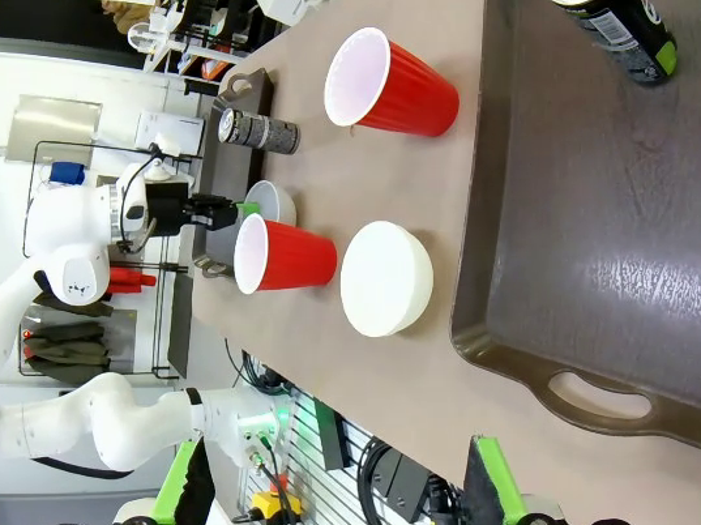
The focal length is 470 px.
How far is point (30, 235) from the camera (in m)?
0.570
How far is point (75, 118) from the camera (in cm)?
415.8
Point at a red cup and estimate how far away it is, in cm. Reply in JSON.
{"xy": [417, 90], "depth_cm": 38.1}
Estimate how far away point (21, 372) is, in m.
3.767
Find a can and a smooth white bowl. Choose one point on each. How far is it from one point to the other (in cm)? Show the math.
Can: at (248, 129), depth: about 63.8 cm
Smooth white bowl: at (388, 267), depth: about 44.3 cm
Difference across the image: about 27.7 cm
Depth difference = 63.8 - 44.3 = 19.5 cm
Straight-line distance = sqrt(difference across the image^2 + depth difference^2) = sqrt(27.7^2 + 19.5^2) = 33.9 cm
